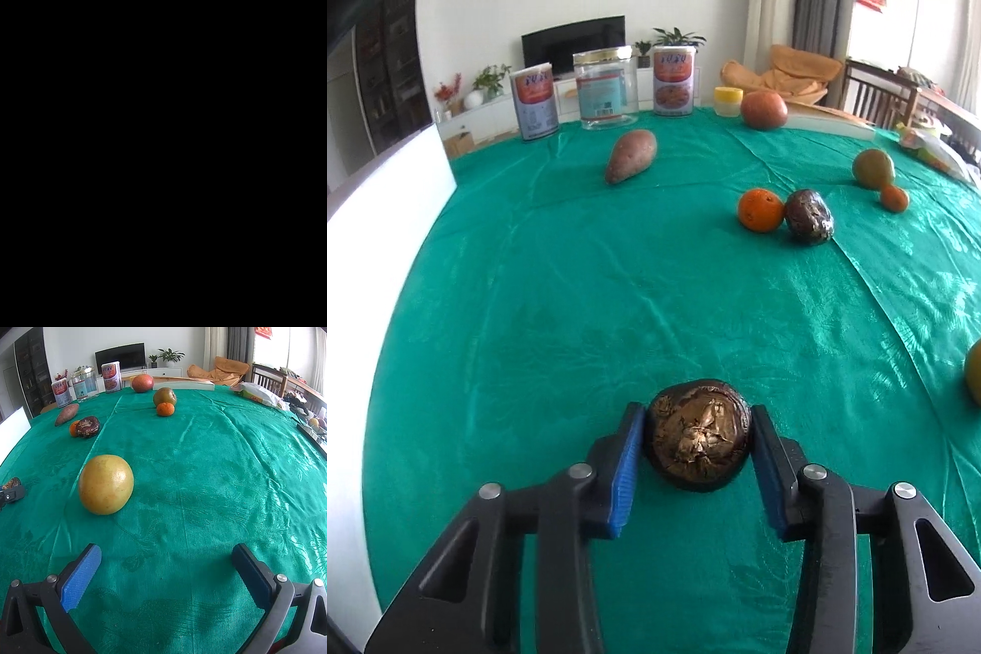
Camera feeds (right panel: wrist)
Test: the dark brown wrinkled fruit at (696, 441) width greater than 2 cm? yes
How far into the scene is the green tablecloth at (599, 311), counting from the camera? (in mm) 158 mm
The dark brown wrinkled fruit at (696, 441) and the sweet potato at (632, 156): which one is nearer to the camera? the dark brown wrinkled fruit
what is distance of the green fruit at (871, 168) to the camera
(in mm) 251 mm
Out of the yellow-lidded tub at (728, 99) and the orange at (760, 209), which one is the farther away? the yellow-lidded tub
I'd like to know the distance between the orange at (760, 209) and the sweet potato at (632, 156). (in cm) 12.5 cm
